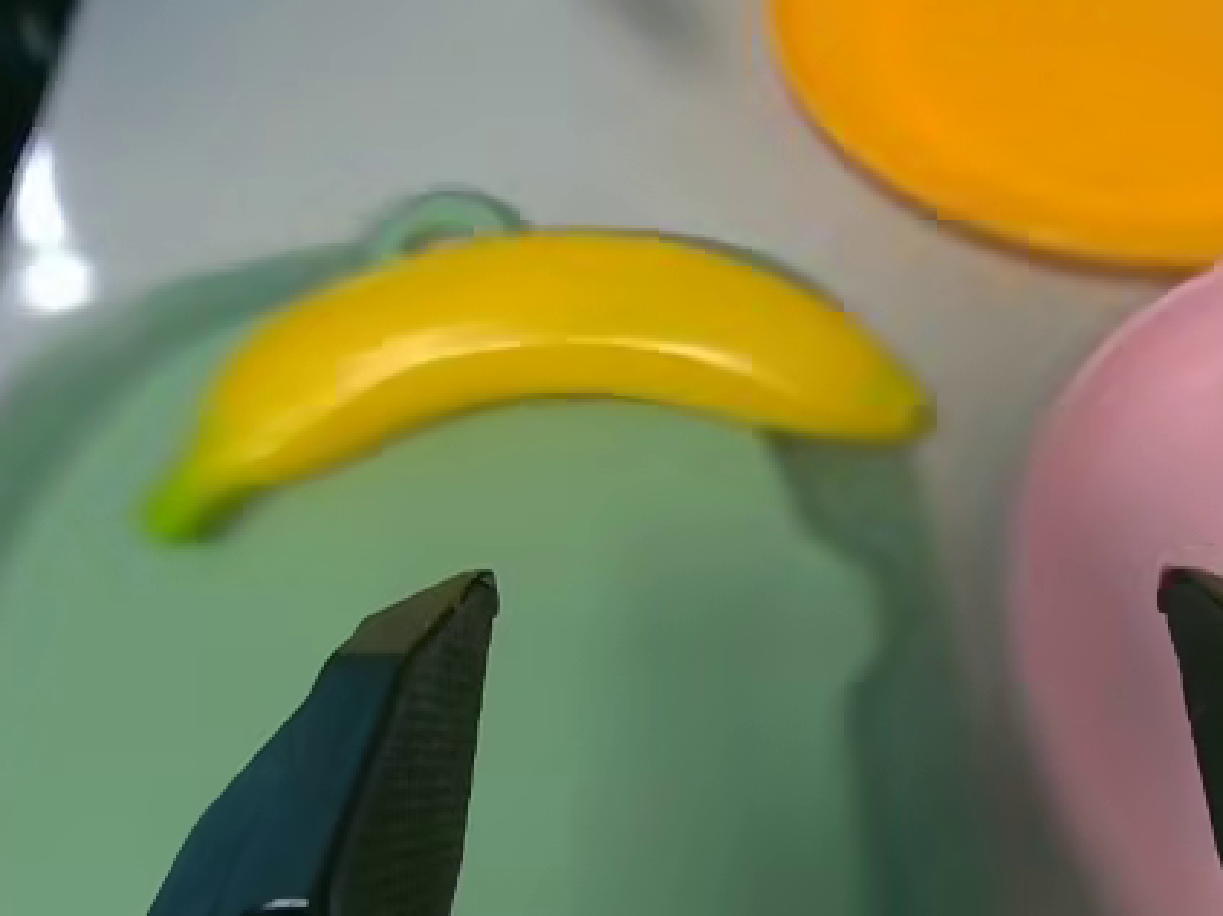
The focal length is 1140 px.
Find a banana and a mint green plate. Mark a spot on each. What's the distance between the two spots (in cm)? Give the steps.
Banana: pixel (530, 313), depth ≈ 24.0 cm
Mint green plate: pixel (730, 897), depth ≈ 19.7 cm
Offset across the image ≈ 11.8 cm
Depth offset = 24.0 - 19.7 = 4.3 cm
Straight-line distance = √(offset across the image² + depth offset²) = √(11.8² + 4.3²) = 12.6 cm
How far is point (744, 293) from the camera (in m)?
0.235
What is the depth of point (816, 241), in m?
0.278
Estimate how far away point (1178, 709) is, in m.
0.205
